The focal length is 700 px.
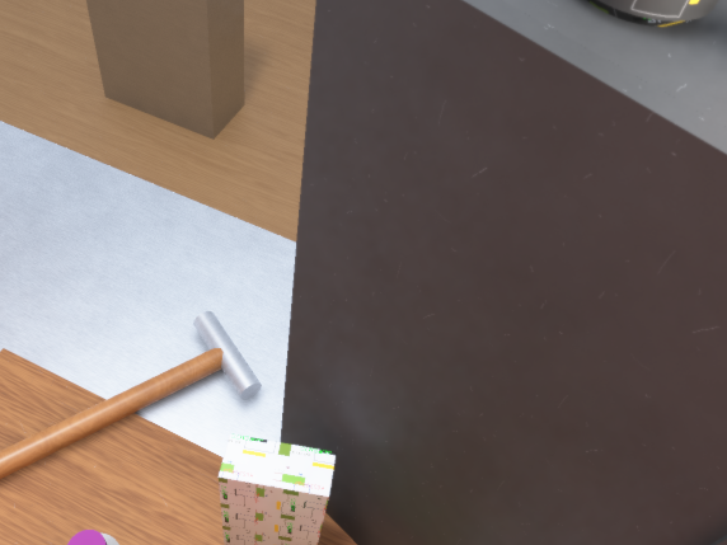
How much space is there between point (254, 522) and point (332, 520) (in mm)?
115

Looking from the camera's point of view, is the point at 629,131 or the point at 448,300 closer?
the point at 629,131

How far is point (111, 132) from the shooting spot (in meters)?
2.33

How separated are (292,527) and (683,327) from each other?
42.8 cm

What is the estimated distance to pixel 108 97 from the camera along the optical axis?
7.959 ft

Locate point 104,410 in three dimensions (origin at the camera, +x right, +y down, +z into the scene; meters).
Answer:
(-0.265, 0.142, 0.711)

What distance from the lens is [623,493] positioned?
0.35m

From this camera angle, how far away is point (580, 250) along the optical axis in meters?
0.29

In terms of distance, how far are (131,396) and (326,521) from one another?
0.24 metres

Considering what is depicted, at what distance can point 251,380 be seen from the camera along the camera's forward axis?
753 mm

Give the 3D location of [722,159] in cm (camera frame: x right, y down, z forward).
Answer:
(11.6, -3.6, 22.7)

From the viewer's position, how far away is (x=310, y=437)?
24.37 inches

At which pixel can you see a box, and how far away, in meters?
[273, 496], 0.551 meters

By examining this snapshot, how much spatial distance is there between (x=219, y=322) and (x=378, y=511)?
30.7 cm

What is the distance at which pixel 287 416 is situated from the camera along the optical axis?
630 millimetres

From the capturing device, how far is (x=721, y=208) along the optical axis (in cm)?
23.6

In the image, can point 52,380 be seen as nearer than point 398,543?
No

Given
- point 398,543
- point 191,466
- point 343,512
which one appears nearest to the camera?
point 398,543

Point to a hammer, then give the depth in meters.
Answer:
(131, 400), 0.723 meters
